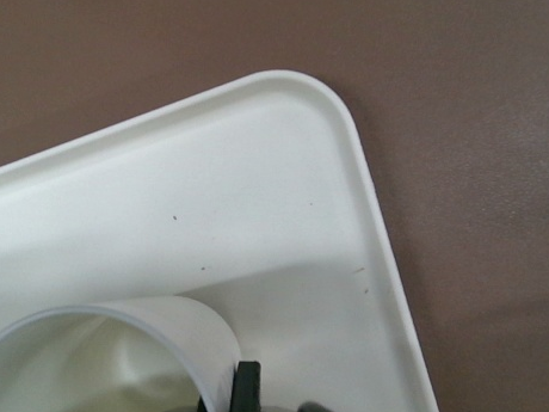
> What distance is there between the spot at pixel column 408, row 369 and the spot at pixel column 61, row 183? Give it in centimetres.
about 17.2 centimetres
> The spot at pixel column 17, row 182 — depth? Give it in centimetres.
about 21.5 centimetres
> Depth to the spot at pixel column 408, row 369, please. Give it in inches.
about 7.0 inches
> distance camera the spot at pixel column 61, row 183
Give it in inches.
about 8.4 inches
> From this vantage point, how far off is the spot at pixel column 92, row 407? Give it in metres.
about 0.174 metres
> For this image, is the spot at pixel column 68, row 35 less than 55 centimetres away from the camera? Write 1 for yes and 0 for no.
1
